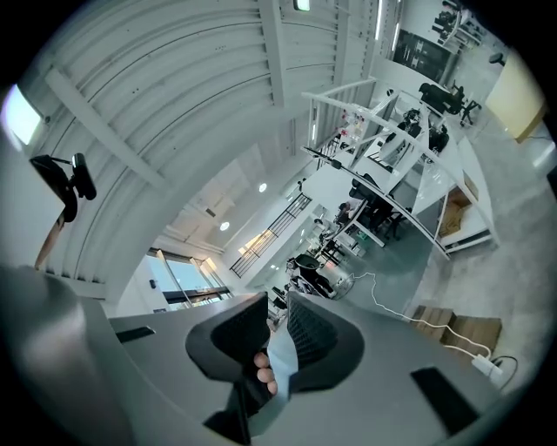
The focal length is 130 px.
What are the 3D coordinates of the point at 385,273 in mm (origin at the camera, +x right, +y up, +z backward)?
(1381, -626, -1371)

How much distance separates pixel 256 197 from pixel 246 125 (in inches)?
205.60

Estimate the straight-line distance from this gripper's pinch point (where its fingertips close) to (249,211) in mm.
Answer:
6564

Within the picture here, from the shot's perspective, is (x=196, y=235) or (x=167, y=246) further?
(x=196, y=235)

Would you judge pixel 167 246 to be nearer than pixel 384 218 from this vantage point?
No

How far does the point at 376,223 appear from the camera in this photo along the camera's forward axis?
5.821 feet

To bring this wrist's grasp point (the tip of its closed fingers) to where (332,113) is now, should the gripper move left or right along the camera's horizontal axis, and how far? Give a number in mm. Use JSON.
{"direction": "right", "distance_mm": 550}

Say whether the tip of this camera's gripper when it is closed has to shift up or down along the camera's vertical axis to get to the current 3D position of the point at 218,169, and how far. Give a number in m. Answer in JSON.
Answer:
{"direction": "up", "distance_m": 0.715}

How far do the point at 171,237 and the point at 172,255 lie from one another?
2.531 ft

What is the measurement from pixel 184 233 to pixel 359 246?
226.93 inches

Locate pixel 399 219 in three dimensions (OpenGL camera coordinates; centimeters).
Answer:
(190.1, 7.8, -162.4)

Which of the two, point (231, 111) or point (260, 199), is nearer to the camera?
point (231, 111)

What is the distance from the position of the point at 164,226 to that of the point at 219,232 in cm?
515.5

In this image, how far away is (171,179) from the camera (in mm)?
1186

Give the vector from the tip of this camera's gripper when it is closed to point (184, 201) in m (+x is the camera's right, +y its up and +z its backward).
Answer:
(-1.074, 0.321, -1.206)

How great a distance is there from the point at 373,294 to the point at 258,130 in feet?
8.273

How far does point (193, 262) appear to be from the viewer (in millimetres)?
5090

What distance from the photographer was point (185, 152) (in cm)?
117.1

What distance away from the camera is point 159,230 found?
4.006 feet

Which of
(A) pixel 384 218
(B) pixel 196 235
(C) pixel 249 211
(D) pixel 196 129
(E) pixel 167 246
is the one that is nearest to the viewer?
(D) pixel 196 129

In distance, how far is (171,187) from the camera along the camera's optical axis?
3.844 ft

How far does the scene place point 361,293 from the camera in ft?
4.986

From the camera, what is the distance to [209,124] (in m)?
1.164

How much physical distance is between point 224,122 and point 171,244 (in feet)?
15.311

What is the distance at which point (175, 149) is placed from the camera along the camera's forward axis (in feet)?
3.503

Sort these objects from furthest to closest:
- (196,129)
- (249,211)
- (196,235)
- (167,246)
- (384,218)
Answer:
(249,211), (196,235), (167,246), (384,218), (196,129)

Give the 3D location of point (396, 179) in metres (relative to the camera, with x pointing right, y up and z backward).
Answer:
(0.941, 0.360, -0.809)
